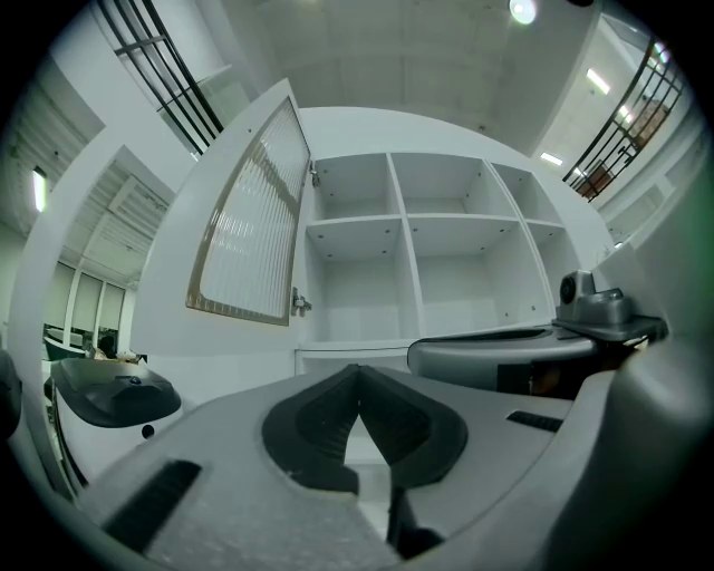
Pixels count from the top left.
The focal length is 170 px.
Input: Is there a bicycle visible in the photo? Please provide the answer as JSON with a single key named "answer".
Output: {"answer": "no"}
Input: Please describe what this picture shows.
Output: A wide-angle view over a grey gripper with black jaws shows an empty white cabinet with several compartments and an open ribbed-glass door inside a bright indoor space.
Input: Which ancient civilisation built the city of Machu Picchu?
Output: The Inca civilisation
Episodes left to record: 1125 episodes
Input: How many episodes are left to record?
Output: There are 1125 episodes left to record.
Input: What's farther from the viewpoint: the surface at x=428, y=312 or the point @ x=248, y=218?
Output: The surface at x=428, y=312.
